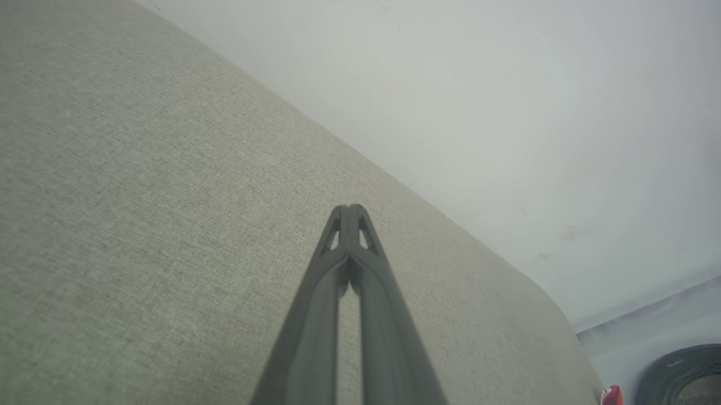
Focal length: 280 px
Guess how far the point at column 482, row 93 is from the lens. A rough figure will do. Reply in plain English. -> Approximately 55 cm.
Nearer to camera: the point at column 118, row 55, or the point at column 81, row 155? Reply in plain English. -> The point at column 81, row 155, by the look of it.
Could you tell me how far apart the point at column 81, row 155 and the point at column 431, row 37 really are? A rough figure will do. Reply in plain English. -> Around 53 cm.
